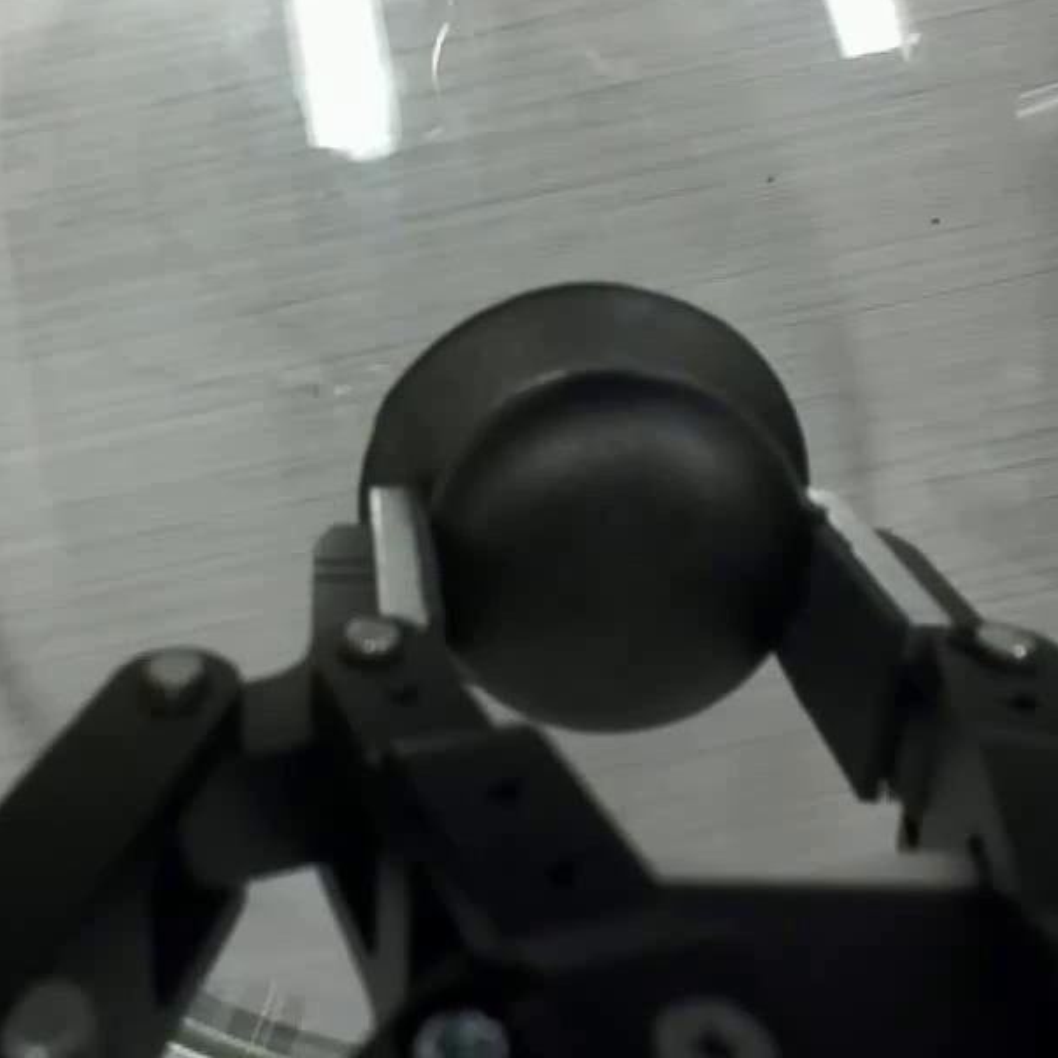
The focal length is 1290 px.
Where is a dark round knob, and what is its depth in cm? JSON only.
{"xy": [583, 423], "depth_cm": 14.8}
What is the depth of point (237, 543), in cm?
27.3
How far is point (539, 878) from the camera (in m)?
0.088
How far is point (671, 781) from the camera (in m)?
0.286
